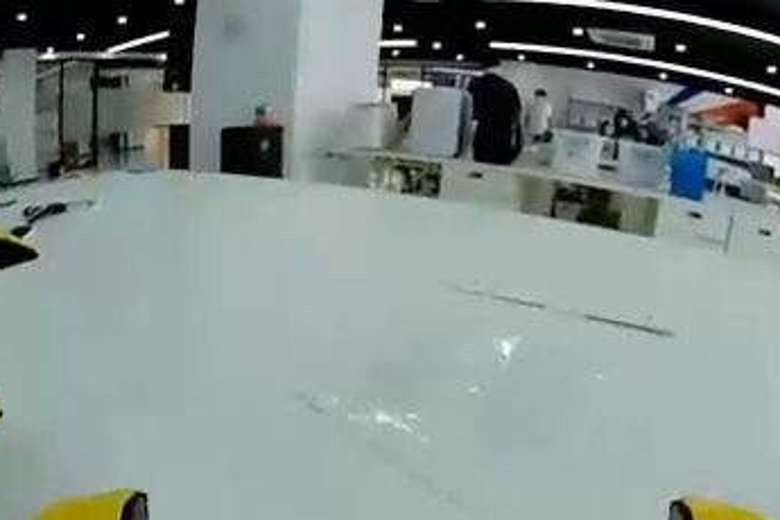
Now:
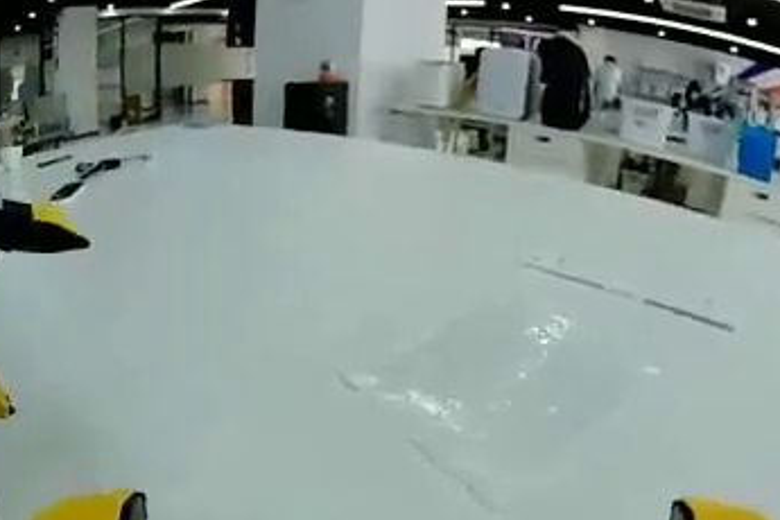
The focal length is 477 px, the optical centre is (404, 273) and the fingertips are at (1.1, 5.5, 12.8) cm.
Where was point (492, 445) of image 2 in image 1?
[458, 457]
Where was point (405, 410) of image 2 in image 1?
[371, 428]
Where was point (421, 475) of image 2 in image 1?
[394, 486]
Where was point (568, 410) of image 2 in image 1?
[529, 421]
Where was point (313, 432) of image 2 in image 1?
[283, 452]
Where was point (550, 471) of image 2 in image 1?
[518, 475]
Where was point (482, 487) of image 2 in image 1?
[452, 497]
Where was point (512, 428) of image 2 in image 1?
[475, 440]
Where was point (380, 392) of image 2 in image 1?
[344, 412]
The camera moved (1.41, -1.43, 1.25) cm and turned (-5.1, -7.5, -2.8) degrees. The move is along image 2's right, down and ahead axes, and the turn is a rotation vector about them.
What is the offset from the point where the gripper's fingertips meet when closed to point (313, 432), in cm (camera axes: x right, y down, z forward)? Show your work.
Same point in image 1: (283, 452)
Lens distortion: too large to triangulate
Estimated depth ~ 29.3 cm
Right of the camera ~ -5.9 cm
Down from the camera ~ 10.4 cm
Offset = (right, down, depth) - fingertips = (-5.9, 10.4, 29.3) - (1.1, 5.5, 12.8) = (-7.0, 4.9, 16.5) cm
Would the fingertips close on that exact spot? no
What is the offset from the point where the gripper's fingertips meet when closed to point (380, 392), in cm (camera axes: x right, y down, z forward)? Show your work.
Same point in image 1: (344, 412)
Lens distortion: too large to triangulate
Estimated depth ~ 33.9 cm
Right of the camera ~ -1.7 cm
Down from the camera ~ 8.7 cm
Offset = (right, down, depth) - fingertips = (-1.7, 8.7, 33.9) - (1.1, 5.5, 12.8) = (-2.8, 3.2, 21.1) cm
Would the fingertips close on that exact spot? no
